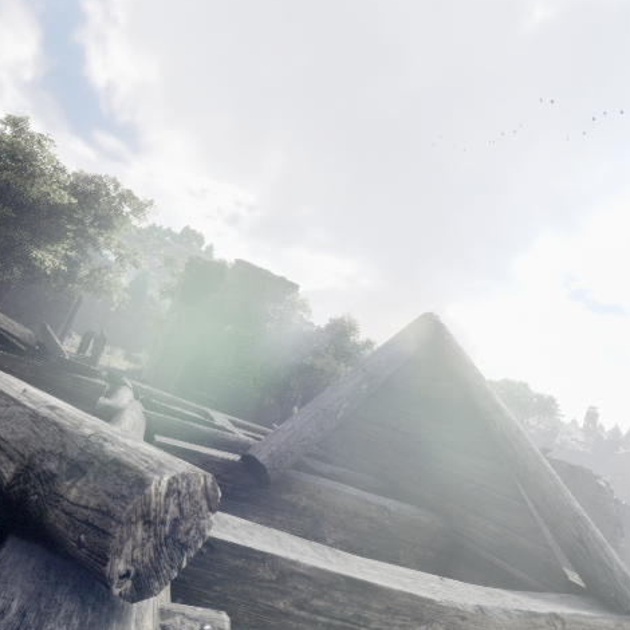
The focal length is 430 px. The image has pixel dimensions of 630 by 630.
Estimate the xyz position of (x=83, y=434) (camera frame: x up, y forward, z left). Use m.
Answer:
(-0.48, 1.79, 0.90)

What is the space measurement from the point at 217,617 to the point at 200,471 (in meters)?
0.65

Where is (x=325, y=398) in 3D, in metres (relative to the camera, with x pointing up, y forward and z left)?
(-1.10, 5.54, -0.16)

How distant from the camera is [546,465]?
15.9 feet

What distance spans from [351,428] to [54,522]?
8258 mm

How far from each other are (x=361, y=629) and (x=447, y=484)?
409cm

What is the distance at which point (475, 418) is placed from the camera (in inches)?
244

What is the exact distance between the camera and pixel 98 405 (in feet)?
19.2

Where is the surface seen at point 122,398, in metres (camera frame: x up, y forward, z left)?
(-1.23, 6.46, 2.72)

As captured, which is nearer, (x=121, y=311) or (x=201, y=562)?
(x=201, y=562)

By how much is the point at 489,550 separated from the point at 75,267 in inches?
698

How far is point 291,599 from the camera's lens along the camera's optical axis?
2.37m

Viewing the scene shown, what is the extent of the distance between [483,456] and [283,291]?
21925mm

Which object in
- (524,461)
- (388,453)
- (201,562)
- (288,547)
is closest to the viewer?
(201,562)

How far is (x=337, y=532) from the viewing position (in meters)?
5.03

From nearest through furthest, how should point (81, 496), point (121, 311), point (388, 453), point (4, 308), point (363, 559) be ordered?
point (81, 496) → point (363, 559) → point (388, 453) → point (4, 308) → point (121, 311)

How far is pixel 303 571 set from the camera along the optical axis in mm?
2404

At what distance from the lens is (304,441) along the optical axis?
5.04m

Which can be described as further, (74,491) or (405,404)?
(405,404)

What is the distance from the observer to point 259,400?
1069 inches

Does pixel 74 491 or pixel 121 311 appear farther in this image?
pixel 121 311

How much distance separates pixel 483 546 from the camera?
16.9 ft

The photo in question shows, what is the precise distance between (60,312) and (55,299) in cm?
68
